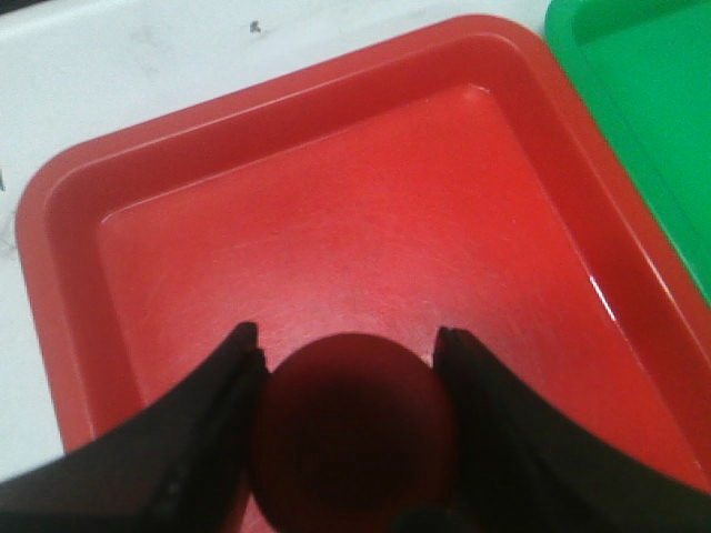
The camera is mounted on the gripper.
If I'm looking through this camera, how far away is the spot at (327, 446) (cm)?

9.5 cm.

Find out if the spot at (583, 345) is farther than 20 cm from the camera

Yes.

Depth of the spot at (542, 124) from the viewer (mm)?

266 mm.

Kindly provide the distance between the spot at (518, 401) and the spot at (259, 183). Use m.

0.210 m.

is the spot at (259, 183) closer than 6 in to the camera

No.

